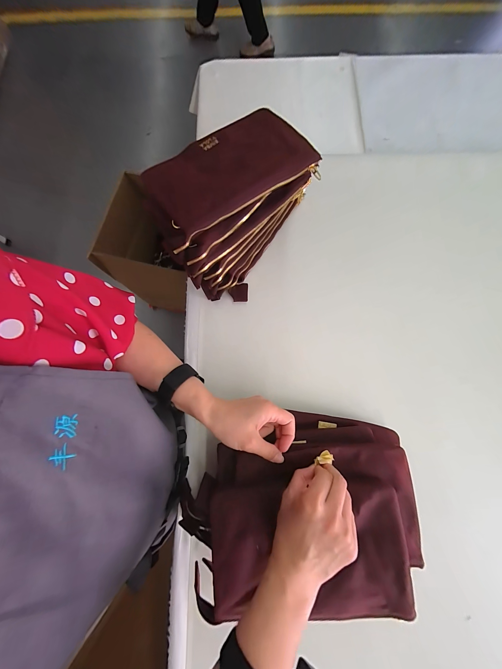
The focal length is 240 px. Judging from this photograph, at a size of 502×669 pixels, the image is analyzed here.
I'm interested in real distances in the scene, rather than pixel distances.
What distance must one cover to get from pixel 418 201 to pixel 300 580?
0.750 meters

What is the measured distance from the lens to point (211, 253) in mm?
341

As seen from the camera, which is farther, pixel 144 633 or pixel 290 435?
pixel 144 633

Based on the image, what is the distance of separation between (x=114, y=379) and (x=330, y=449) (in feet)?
0.925

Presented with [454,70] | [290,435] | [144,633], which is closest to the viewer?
[290,435]

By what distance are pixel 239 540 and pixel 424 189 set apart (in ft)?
2.546

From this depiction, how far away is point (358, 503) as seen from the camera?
0.292 metres

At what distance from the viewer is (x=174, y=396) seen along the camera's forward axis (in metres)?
0.297

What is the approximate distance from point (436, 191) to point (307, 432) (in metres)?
0.631

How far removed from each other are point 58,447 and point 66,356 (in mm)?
67

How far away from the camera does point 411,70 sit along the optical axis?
20.47 inches

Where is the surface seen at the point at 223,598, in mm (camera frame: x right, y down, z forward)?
(-32, 309, 276)

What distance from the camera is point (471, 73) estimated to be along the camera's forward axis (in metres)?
0.521

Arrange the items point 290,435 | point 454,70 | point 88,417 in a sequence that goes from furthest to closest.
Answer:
point 454,70, point 290,435, point 88,417

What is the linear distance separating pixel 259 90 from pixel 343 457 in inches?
34.06

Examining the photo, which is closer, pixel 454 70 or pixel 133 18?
pixel 454 70

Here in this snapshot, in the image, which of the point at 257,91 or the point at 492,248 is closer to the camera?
the point at 492,248

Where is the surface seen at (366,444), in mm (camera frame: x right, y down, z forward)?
(161, 154, 328)

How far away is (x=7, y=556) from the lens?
0.140 metres

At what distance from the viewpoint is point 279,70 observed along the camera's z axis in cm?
56.3

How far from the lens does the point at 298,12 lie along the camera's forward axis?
1.050 metres

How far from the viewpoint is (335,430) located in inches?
13.86

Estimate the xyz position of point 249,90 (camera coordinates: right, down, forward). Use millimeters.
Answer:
(-4, -635, 612)
